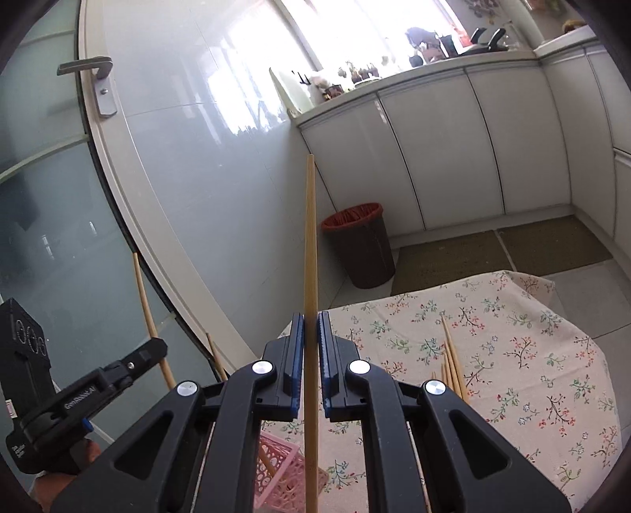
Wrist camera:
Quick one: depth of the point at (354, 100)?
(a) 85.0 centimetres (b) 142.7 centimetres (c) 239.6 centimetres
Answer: (a) 85.0 centimetres
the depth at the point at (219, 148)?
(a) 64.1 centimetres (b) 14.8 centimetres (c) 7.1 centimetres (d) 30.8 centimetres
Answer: (a) 64.1 centimetres
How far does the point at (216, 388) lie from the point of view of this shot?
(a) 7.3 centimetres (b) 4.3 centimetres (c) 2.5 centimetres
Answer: (a) 7.3 centimetres
